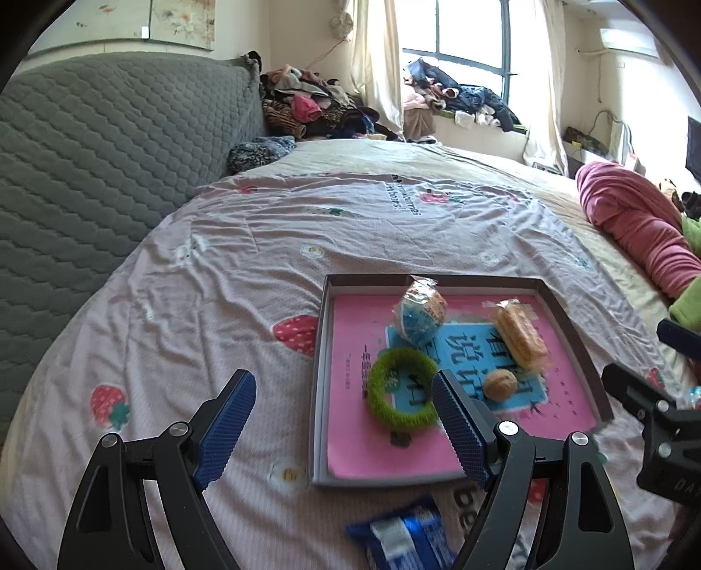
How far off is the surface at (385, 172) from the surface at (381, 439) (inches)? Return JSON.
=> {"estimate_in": 30.4}
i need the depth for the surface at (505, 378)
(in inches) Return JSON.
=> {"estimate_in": 8.2}
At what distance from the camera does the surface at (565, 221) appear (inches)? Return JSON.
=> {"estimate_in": 22.6}
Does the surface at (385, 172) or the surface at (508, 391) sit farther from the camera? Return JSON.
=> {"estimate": "surface at (385, 172)"}
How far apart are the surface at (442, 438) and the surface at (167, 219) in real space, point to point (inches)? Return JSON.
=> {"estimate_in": 25.2}
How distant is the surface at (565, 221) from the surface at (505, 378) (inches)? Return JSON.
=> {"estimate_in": 27.0}
